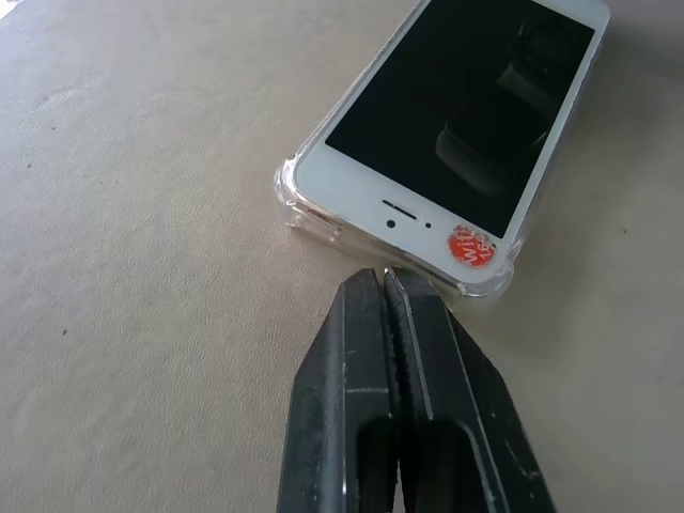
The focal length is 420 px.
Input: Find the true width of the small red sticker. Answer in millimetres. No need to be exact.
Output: 12 millimetres
